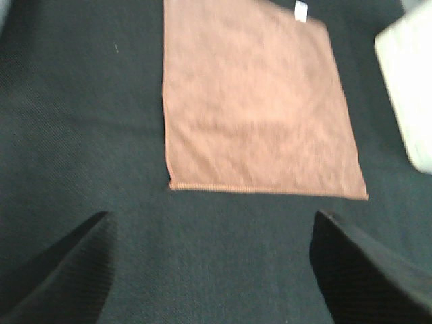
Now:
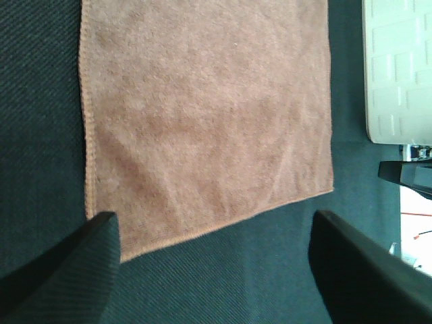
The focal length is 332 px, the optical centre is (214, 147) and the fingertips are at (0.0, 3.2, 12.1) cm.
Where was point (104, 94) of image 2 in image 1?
[174, 108]
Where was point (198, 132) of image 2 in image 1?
[229, 133]
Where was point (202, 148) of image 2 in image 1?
[232, 142]
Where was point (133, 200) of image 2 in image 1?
[190, 158]
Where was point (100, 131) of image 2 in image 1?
[172, 123]
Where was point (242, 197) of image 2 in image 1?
[266, 176]
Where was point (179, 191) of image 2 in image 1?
[217, 161]
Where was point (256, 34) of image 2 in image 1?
[269, 86]
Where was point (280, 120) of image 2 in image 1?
[297, 136]
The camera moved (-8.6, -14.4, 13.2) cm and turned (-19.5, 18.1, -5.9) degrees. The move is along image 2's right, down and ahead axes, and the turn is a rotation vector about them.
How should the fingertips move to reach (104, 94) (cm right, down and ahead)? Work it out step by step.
Match in image 1: (174, 108)
Lens distortion: small
Corrected for the turn = (174, 108) rotated by (19.5, -18.1, 5.9) degrees = (59, -39)
Shift in y = -39 - 94 = -133 px
Pixels from centre = -39 - 147 = -186 px
Depth = (focal length · move down - pixels from centre · move ahead) / shift = (332 · (-14.4) - (-186) · 13.2) / (-133) = (-4780.8 - (-2455.2)) / (-133) = -2325.6 / (-133) = 17.5 cm
Right of the camera = (x - centre x) · depth / focal length = (104 - 214) · 17.5 / 332 = -5.8 cm
Down from the camera = (y - centre y) · depth / focal length = (94 - 147) · 17.5 / 332 = -2.8 cm
From the fingertips = (right, down, depth) - fingertips = (-5.8, -2.8, 17.5) - (0.0, 3.2, 12.1) = (-5.8, -6.0, 5.4) cm
Between the fingers? no
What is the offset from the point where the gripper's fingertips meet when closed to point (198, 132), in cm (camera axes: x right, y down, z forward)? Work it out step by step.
Match in image 1: (229, 133)
Lens distortion: small
Corrected for the turn = (229, 133) rotated by (19.5, -18.1, 5.9) degrees = (126, 6)
Shift in y = 6 - 132 = -126 px
Pixels from centre = 6 - 147 = -141 px
Depth = (focal length · move down - pixels from centre · move ahead) / shift = (332 · (-14.4) - (-141) · 13.2) / (-126) = (-4780.8 - (-1861.2)) / (-126) = -2919.6 / (-126) = 23.2 cm
Right of the camera = (x - centre x) · depth / focal length = (198 - 214) · 23.2 / 332 = -1.1 cm
Down from the camera = (y - centre y) · depth / focal length = (132 - 147) · 23.2 / 332 = -1.0 cm
From the fingertips = (right, down, depth) - fingertips = (-1.1, -1.0, 23.2) - (0.0, 3.2, 12.1) = (-1.1, -4.2, 11.1) cm
Between the fingers? no
